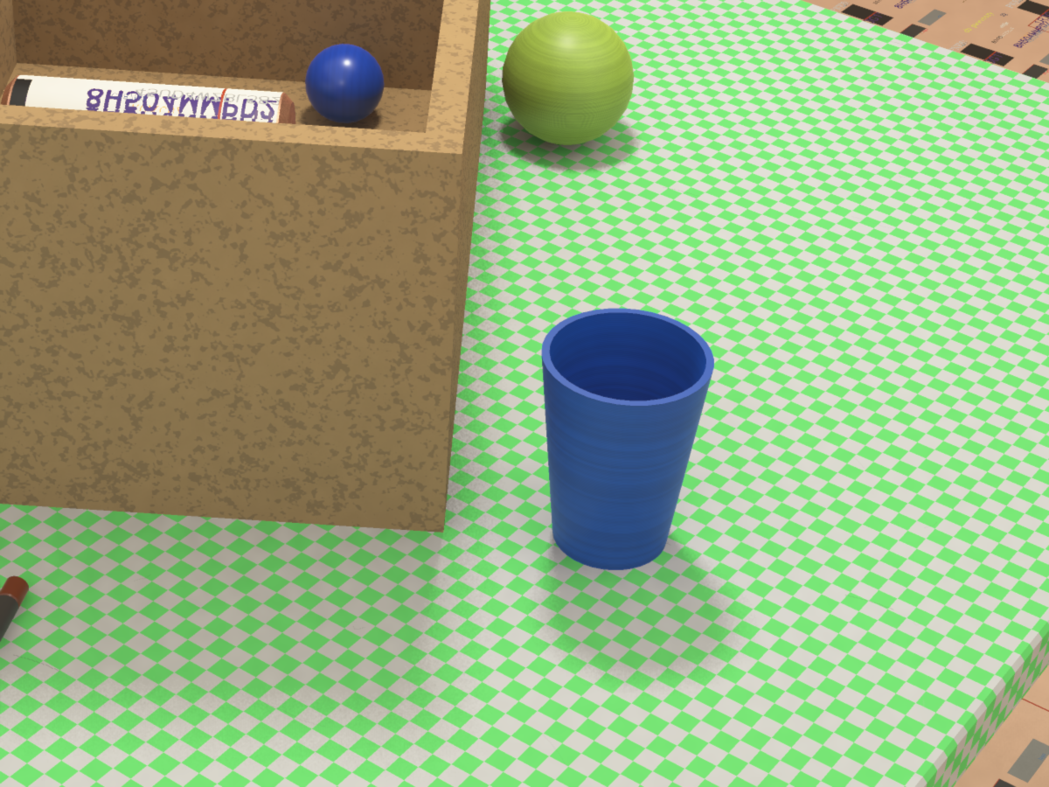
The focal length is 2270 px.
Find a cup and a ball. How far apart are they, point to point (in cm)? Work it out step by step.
Cup: pixel (620, 441), depth ≈ 83.6 cm
Ball: pixel (344, 83), depth ≈ 113.1 cm
Gap across the image ≈ 21.3 cm
Depth gap = 113.1 - 83.6 = 29.5 cm
Distance = √(gap across the image² + depth gap²) = √(21.3² + 29.5²) = 36.4 cm
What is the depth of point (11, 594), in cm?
83.5
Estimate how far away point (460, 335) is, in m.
0.964
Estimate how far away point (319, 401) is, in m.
0.860
